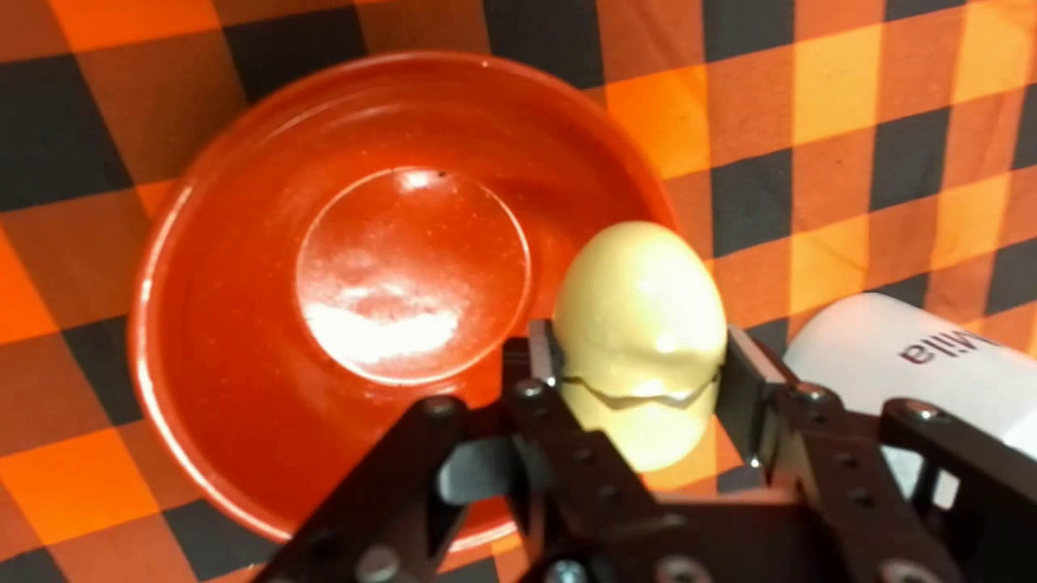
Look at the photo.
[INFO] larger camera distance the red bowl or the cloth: The cloth.
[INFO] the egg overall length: 6.3 centimetres.
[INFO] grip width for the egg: 4.1 centimetres.
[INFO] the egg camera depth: 14.0 centimetres.
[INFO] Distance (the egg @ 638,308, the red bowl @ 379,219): 11.4 centimetres.
